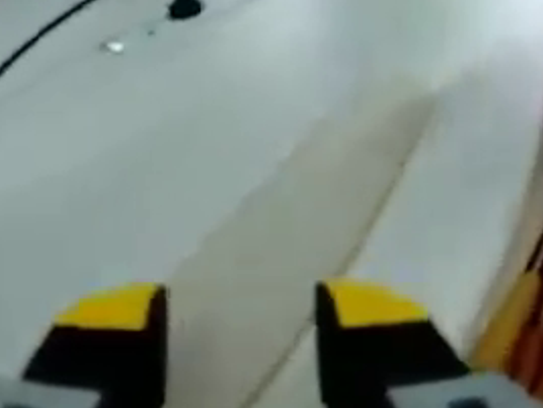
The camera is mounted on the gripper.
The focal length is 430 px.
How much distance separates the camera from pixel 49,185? 221 mm
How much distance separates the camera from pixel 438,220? 182 mm
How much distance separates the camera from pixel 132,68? 320 mm
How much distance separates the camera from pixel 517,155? 203 mm
